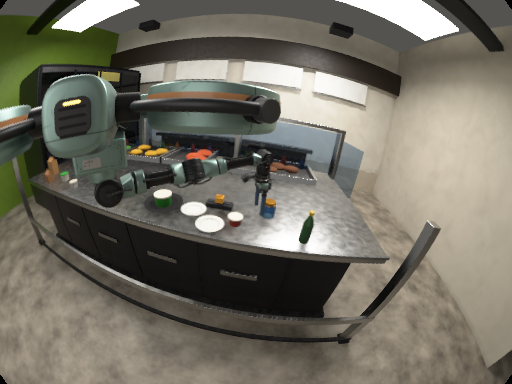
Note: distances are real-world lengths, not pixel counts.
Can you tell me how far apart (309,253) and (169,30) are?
569.0cm

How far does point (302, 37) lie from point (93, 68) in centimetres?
434.3

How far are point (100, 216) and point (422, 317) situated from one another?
135.11 inches

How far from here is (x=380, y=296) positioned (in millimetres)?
911

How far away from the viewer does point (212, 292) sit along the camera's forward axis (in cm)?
138.5

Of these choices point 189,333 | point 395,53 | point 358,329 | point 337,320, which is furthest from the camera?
point 395,53

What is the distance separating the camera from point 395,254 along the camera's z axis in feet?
7.44

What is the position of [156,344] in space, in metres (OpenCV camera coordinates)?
(-0.766, 1.174, 0.979)

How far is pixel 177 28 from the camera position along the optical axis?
3.27 metres

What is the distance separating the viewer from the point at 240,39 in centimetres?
323.8

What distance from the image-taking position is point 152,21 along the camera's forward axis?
2394mm

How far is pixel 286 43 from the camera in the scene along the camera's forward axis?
3.20m

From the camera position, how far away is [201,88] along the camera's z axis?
207 mm

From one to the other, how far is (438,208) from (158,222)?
12.439ft

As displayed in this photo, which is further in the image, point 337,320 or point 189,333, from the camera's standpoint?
point 189,333

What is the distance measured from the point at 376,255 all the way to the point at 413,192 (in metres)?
3.06

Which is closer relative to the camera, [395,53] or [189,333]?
[189,333]

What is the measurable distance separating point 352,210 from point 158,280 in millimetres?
1825

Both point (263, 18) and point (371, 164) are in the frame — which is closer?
point (263, 18)

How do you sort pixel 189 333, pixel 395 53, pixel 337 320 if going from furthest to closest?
pixel 395 53 > pixel 189 333 > pixel 337 320

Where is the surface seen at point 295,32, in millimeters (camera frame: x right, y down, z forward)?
(903, -3647, 3187)

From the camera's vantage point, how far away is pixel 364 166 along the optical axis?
4.34 metres

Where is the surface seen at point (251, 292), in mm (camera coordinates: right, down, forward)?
(-35, 778, 1326)
